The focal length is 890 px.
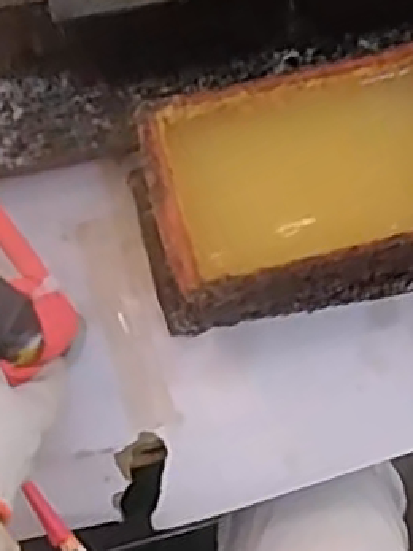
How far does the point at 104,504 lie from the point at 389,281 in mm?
223

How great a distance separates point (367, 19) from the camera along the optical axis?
619 mm

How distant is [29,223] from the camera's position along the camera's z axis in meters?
0.603

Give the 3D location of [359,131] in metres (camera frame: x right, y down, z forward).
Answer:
(0.098, -0.092, 0.566)

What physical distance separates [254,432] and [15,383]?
0.142 m

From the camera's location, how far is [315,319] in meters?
0.550

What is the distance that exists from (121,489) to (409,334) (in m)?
0.199

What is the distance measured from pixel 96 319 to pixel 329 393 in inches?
5.97

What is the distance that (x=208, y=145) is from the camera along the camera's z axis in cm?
55.1

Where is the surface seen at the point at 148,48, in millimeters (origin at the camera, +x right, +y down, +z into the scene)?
(-36, -145, 587)

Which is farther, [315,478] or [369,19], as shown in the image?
[369,19]

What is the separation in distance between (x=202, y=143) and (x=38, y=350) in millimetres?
158

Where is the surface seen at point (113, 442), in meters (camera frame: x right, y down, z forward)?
(-0.054, 0.098, 0.530)

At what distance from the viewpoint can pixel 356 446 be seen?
1.745 ft

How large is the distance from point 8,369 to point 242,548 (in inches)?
7.30

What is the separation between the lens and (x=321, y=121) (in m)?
0.562

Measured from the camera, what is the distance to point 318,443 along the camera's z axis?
533 millimetres

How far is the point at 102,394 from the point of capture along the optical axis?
54.4cm

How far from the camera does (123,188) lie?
601mm
